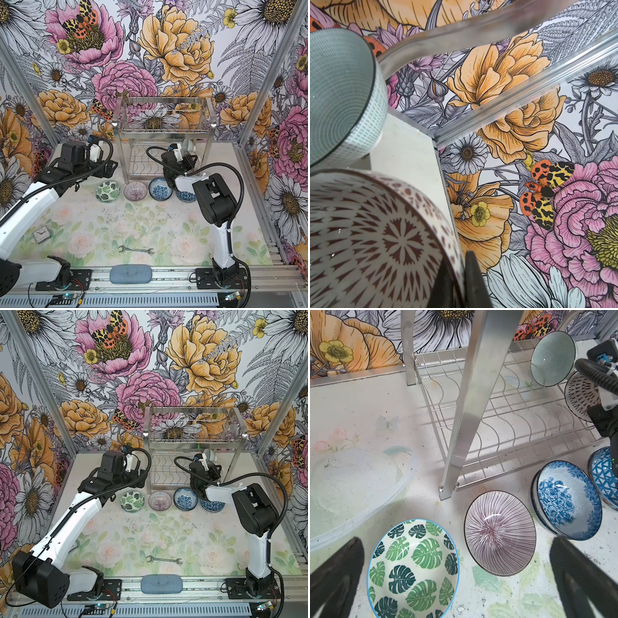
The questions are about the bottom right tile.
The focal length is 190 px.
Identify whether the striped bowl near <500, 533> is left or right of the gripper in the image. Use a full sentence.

In the photo, the striped bowl near <500, 533> is found to the right of the gripper.

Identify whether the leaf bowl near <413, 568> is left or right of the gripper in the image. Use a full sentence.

In the photo, the leaf bowl near <413, 568> is found to the left of the gripper.

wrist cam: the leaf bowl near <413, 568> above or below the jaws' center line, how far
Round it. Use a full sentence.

For the arm to point straight at the leaf bowl near <413, 568>, its up/down shift in the gripper's own frame is 21 centimetres down.

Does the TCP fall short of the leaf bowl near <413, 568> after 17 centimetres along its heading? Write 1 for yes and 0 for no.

0

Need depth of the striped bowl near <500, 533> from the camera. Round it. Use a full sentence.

The striped bowl near <500, 533> lies at roughly 34 centimetres from the camera.

